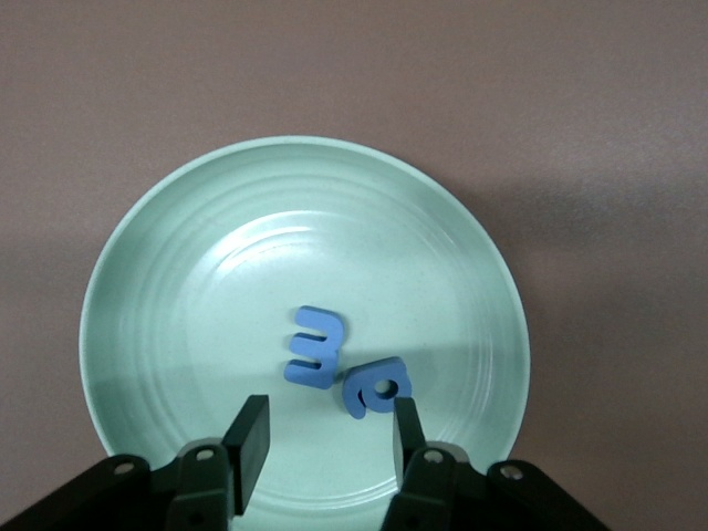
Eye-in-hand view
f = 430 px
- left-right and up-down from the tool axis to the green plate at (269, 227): left 31 millimeters / up 79 millimeters
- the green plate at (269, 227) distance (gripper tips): 96 millimeters
